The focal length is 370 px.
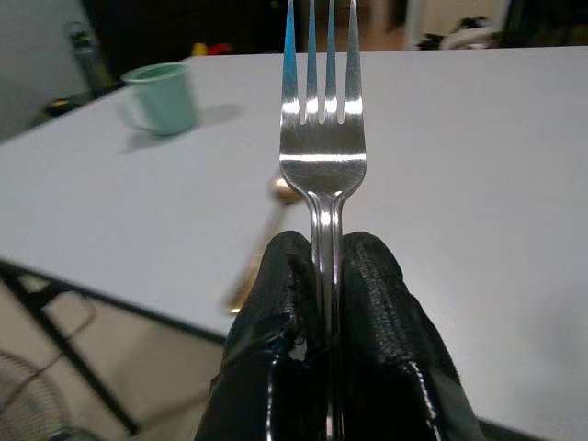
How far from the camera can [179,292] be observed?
0.27 meters

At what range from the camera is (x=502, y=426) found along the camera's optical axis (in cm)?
17.7

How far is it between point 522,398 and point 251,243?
0.20 metres

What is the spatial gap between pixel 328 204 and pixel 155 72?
0.48 meters

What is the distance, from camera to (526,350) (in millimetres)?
203

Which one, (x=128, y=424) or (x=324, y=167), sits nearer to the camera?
(x=324, y=167)

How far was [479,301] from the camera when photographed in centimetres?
23.1

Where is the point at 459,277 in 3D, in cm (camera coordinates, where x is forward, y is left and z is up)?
(24.7, -10.9, -4.1)

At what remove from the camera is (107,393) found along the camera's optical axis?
0.76m

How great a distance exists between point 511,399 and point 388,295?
16.6 cm

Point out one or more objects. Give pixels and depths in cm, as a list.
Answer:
- silver fork (322, 141): 11.9 cm

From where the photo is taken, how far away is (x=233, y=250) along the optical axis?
0.971ft

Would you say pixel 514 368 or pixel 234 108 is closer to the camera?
pixel 514 368

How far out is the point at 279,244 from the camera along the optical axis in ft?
0.28

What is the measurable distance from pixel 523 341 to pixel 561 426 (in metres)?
0.04

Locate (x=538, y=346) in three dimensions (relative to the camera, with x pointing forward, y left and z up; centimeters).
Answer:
(20.4, -13.4, -7.1)

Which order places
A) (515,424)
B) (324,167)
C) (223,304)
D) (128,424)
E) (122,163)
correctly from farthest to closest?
(128,424) > (122,163) > (223,304) > (515,424) > (324,167)

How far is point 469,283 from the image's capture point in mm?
243
